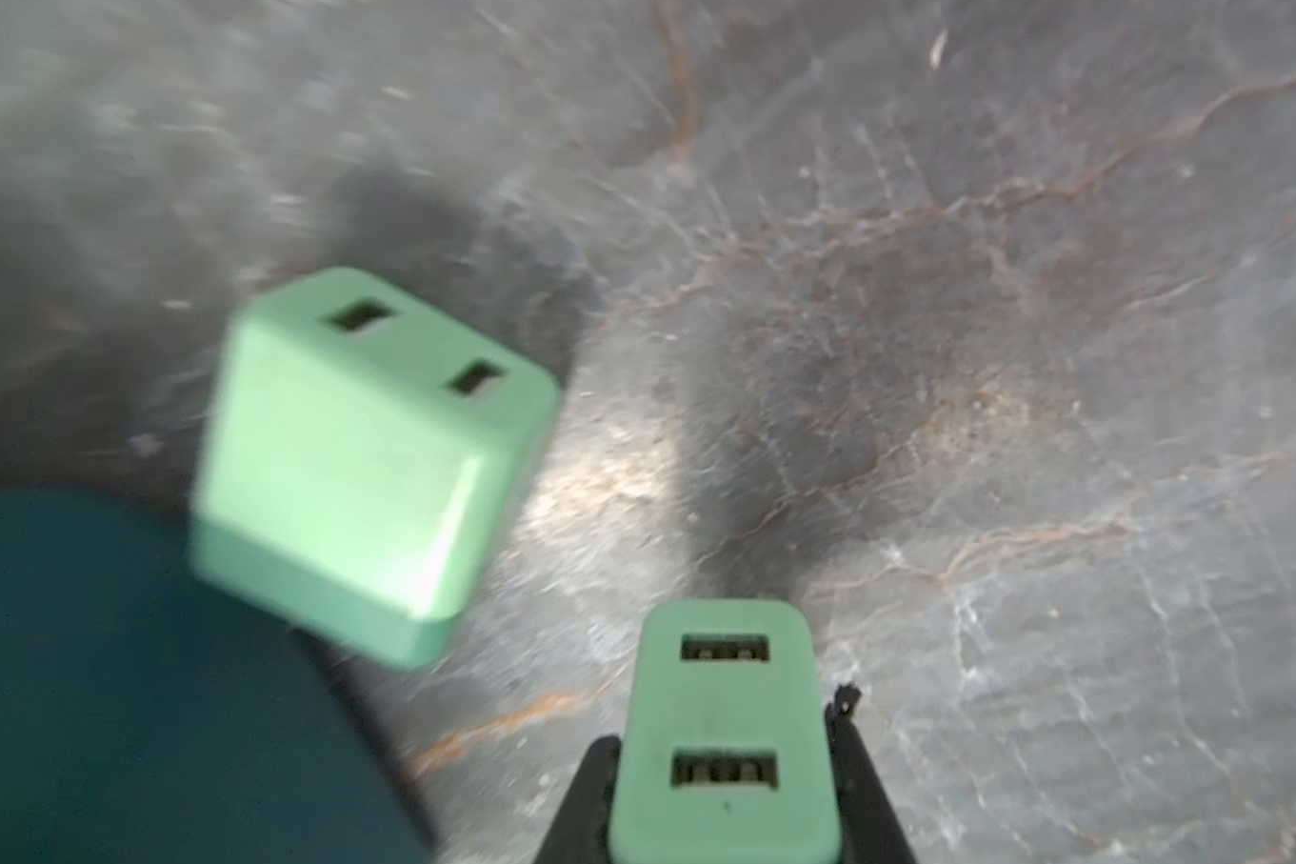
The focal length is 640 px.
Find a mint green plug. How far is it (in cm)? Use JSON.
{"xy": [381, 422], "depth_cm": 8.4}
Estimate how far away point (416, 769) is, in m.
0.157
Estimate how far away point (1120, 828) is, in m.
0.140
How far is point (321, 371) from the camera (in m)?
0.082
